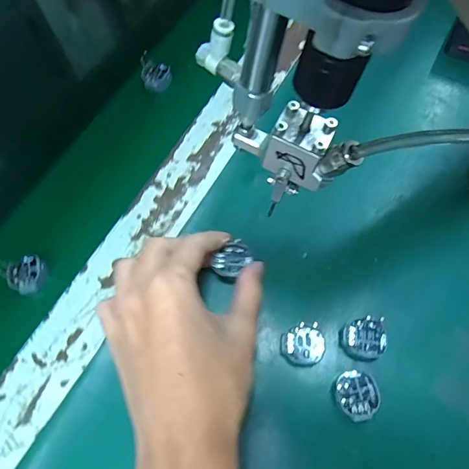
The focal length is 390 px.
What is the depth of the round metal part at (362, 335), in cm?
25.9
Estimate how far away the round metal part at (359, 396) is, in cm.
24.4
